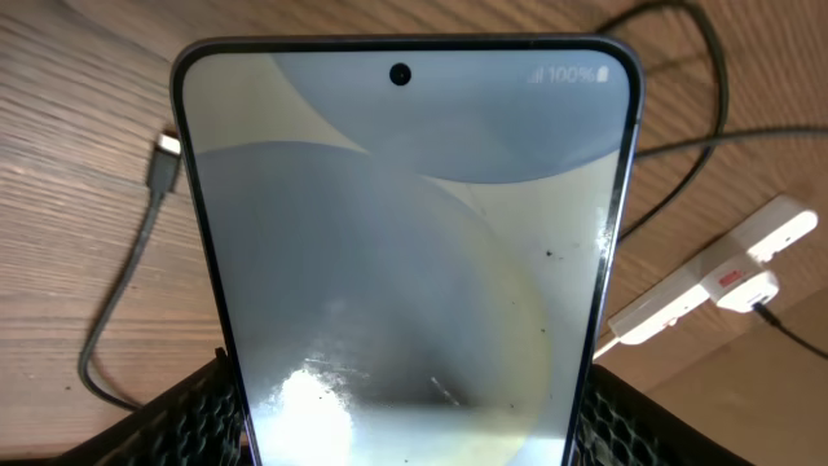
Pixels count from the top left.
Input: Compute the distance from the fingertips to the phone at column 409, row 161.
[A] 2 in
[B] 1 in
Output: A
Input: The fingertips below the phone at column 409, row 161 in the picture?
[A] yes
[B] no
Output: A
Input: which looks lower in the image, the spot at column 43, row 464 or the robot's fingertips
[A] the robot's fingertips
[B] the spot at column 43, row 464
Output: B
